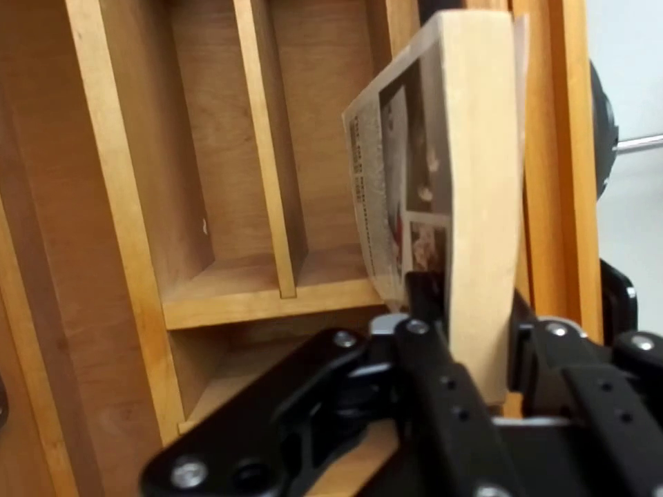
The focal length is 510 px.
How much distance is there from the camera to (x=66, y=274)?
1.470ft

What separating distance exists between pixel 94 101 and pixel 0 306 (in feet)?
0.704

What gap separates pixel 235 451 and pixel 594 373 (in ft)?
0.228

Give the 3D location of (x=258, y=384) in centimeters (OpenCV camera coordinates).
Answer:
(-1.5, 2.8, 10.3)

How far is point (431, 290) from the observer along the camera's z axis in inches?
5.84

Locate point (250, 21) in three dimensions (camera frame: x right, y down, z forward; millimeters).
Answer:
(-45, -127, 287)

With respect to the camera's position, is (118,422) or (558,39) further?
(118,422)

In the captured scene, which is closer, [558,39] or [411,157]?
[411,157]

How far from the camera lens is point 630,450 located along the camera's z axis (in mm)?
74

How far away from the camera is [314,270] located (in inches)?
14.03

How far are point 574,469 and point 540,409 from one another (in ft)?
0.083

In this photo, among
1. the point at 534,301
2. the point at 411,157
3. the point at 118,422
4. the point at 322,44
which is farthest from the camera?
the point at 118,422

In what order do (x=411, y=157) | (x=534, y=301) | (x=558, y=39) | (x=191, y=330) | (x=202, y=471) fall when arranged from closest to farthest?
(x=202, y=471), (x=411, y=157), (x=558, y=39), (x=534, y=301), (x=191, y=330)

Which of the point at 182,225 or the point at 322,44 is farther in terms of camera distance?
the point at 322,44

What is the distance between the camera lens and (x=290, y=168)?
394 millimetres

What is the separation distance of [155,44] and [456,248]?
1.045 ft

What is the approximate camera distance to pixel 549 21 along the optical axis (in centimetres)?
25.6

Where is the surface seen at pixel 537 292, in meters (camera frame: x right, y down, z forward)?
(0.117, 0.025, 0.281)

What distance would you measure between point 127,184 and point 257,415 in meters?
0.245

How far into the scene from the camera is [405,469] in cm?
8.3

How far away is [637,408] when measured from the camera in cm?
8.6

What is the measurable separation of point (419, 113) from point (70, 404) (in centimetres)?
42.6

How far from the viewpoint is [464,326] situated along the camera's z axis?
5.38 inches
